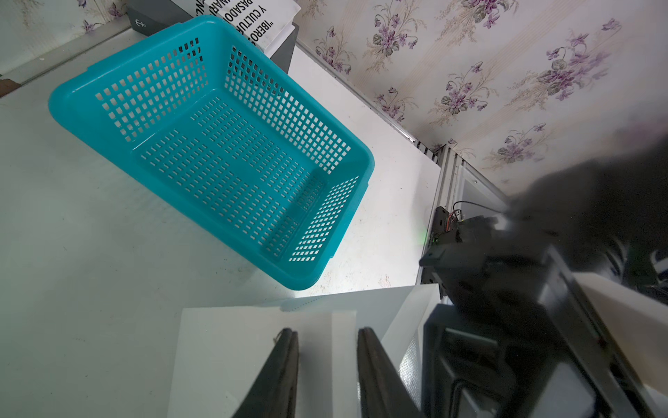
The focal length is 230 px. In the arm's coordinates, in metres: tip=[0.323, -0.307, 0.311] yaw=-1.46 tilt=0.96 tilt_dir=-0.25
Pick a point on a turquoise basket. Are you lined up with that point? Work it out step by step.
Turquoise basket: pixel (186, 108)
Where the gripper would land, going straight down: (330, 338)
Error right in the image ≈ -0.128 m
Error up in the image ≈ 0.314 m
Image right, in the arm's axes = (cos(yaw), sin(yaw)) = (cos(-1.46), sin(-1.46)) = (0.111, -0.994)
Image up, in the arm's axes = (-sin(yaw), cos(yaw)) = (0.994, 0.111)
Move = error right · image right + error up · image up = -0.128 · (0.111, -0.994) + 0.314 · (0.994, 0.111) = (0.298, 0.162) m
Target = tip + move = (0.323, -0.307) + (0.298, 0.162) = (0.621, -0.145) m
Length of the move = √(0.298² + 0.162²) = 0.339 m
Lined up (within 0.02 m)? 0.339 ≥ 0.02, so no
